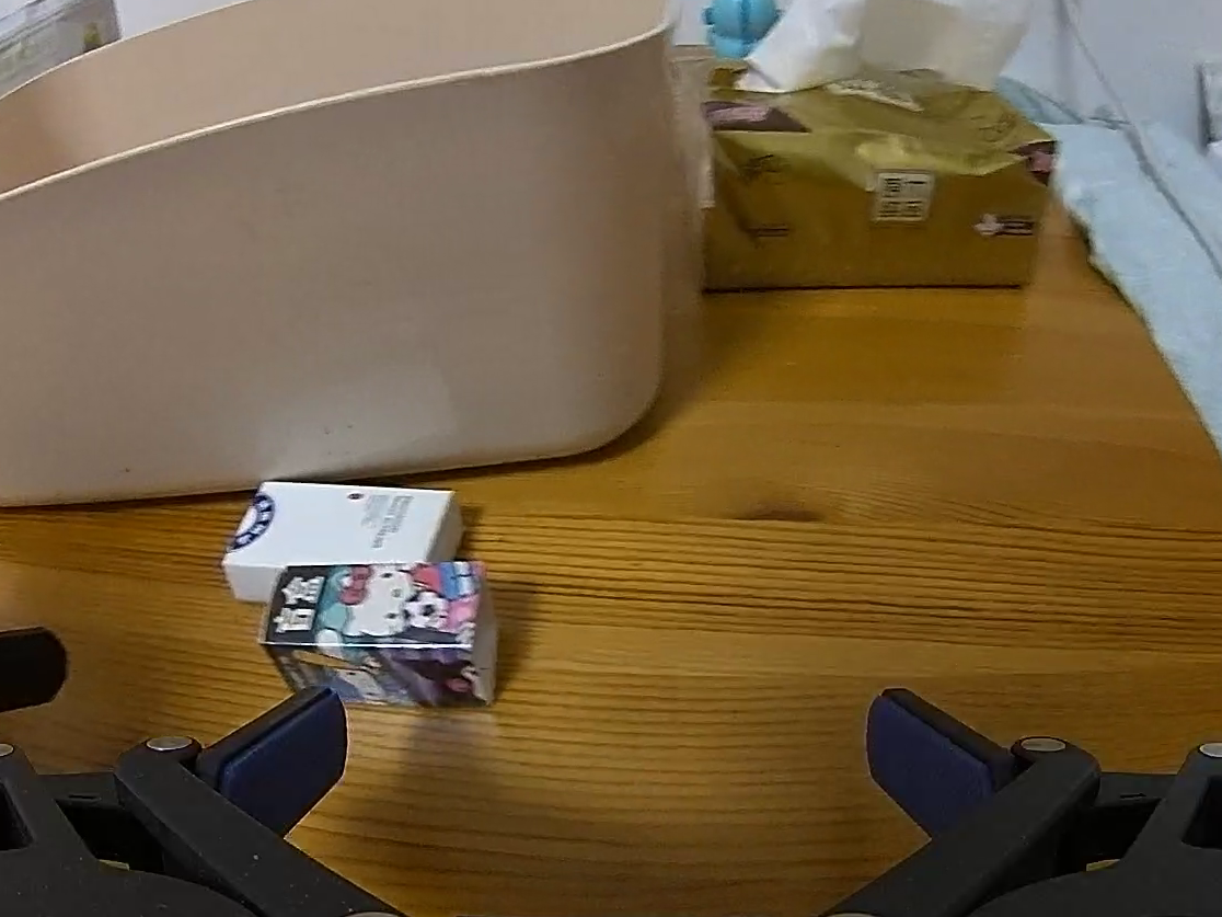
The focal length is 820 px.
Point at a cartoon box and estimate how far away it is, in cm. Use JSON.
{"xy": [391, 633], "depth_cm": 16.8}
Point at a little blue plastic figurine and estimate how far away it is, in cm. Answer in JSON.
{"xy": [744, 10], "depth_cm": 43.6}
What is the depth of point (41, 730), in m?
0.178
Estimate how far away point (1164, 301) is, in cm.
27.5
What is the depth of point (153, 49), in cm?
27.6
